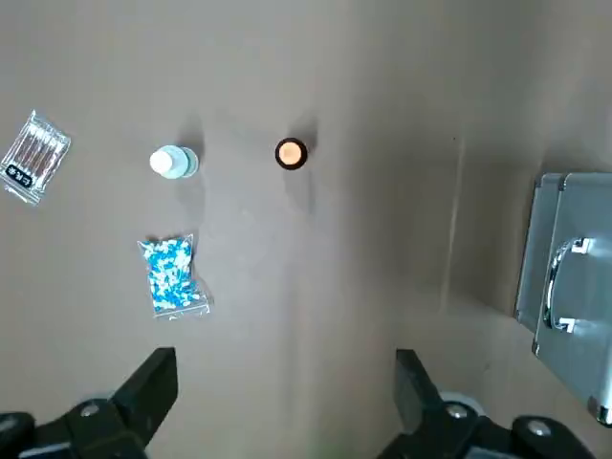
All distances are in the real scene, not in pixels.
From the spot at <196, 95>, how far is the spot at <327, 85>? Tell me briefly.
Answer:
approx 19.9 centimetres
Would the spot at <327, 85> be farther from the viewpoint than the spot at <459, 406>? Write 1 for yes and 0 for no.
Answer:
1
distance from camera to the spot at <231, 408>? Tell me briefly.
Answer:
Its depth is about 65.2 centimetres.
